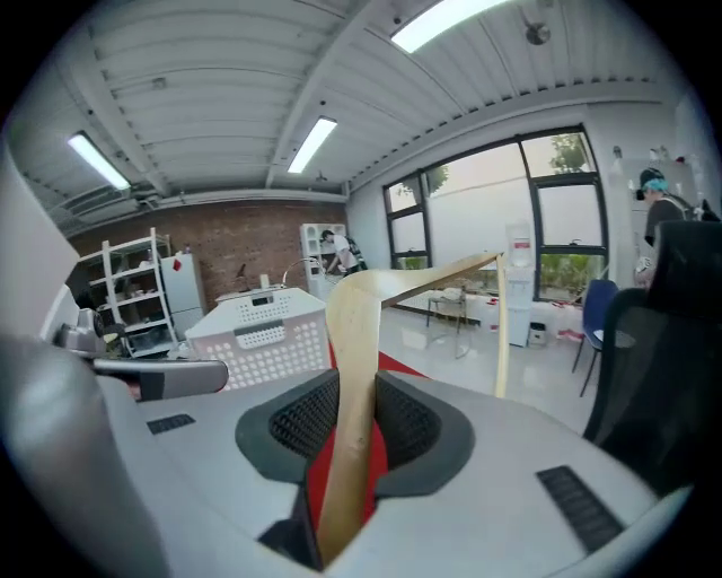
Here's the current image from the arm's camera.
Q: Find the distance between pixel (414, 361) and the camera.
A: 175.6 cm, roughly.
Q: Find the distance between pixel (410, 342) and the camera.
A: 216.9 cm, roughly.
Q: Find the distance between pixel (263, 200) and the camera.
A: 310.4 cm, roughly.
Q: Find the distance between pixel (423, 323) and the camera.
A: 265.2 cm, roughly.
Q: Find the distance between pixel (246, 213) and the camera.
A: 295.9 cm, roughly.
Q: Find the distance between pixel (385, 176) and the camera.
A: 305.4 cm, roughly.
